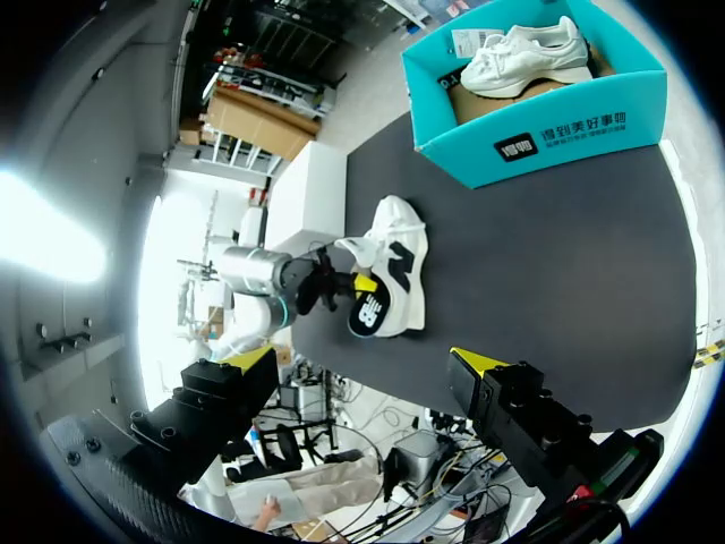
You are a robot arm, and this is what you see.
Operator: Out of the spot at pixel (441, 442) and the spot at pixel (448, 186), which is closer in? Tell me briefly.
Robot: The spot at pixel (448, 186) is nearer the lens.
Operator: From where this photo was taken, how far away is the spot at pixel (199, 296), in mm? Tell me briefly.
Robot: 3545 mm from the camera.
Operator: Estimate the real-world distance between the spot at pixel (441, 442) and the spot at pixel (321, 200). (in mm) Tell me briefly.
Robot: Just about 1212 mm.
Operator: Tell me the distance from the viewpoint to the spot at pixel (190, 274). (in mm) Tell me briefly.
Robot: 1459 mm, roughly.
